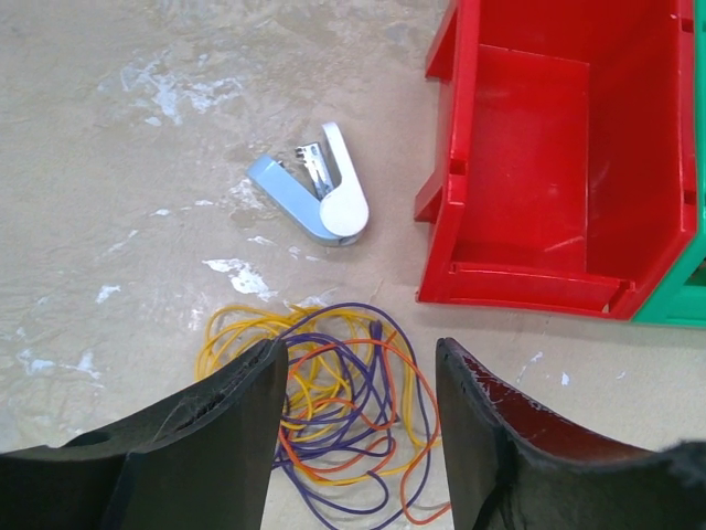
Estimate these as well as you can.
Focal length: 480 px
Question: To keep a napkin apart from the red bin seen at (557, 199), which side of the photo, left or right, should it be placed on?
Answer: left

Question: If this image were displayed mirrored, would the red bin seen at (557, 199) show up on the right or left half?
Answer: left

